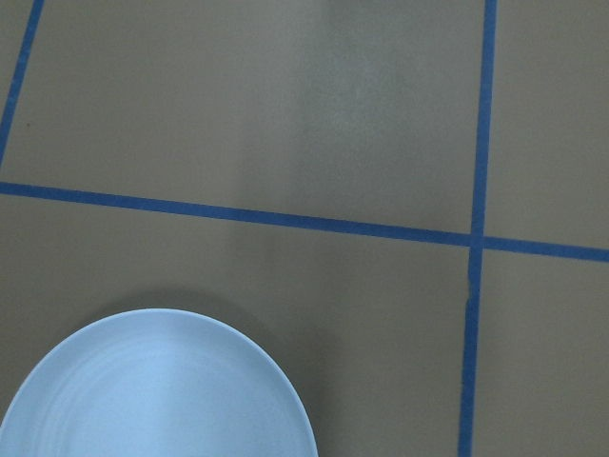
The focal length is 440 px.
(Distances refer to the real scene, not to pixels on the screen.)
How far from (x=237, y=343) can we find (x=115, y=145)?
7.74 inches

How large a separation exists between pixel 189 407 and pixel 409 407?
0.16 meters

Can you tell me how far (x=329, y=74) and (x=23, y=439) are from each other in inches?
14.34

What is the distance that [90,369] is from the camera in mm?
328

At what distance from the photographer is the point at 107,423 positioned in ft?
1.07

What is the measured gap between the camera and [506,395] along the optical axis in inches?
12.77

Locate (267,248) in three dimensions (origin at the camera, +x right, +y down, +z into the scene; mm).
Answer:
(-30, 17, 351)

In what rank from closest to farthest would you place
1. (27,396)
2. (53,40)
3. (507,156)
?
(27,396), (507,156), (53,40)

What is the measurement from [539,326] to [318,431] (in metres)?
0.18

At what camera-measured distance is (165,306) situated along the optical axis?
13.64 inches

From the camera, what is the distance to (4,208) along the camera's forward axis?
0.36 metres

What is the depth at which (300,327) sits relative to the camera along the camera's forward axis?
340 millimetres

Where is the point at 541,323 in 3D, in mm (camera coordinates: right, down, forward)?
(179, 73, 332)

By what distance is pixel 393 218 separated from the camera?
0.35m

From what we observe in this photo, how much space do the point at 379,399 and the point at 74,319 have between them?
0.24 meters

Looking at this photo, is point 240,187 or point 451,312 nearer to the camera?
point 451,312

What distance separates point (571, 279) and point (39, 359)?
0.42 m

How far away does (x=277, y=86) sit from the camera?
37.5 centimetres

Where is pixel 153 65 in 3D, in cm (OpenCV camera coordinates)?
(-13.2, -14.1, 38.3)

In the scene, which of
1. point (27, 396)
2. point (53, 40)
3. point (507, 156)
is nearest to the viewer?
point (27, 396)

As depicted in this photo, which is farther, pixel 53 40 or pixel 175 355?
pixel 53 40

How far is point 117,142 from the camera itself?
0.37m

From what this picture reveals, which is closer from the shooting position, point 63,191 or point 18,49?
point 63,191
